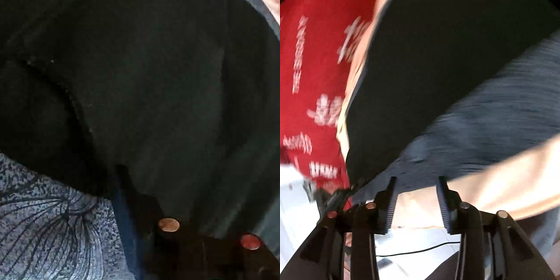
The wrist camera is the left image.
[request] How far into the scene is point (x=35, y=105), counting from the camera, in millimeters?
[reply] Somewhere near 111 millimeters.
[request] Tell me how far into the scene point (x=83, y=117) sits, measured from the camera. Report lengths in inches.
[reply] The depth is 4.9 inches.
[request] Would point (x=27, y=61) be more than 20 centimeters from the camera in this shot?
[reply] nope
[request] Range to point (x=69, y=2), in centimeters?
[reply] Point (x=69, y=2) sits about 11.8 centimeters away.
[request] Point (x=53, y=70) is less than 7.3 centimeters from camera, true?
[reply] nope
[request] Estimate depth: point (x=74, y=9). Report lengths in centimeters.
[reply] Around 12.0 centimeters.
